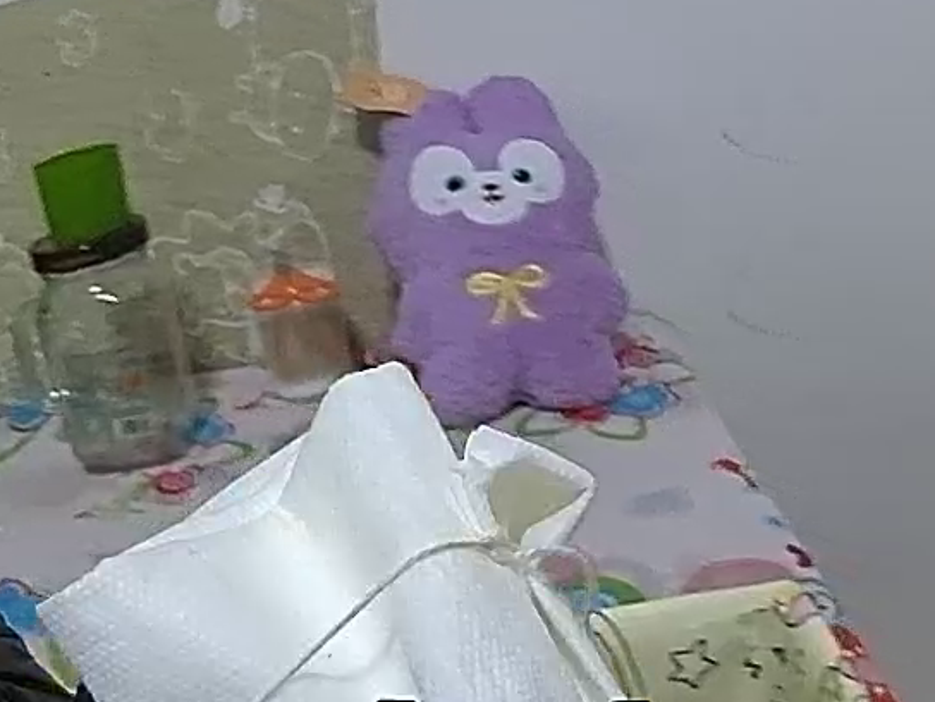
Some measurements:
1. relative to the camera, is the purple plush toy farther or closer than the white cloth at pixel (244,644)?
Farther.
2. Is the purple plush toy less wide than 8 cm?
No.
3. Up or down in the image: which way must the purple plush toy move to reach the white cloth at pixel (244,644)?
Down.
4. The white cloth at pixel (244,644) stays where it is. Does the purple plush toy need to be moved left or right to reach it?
Left.
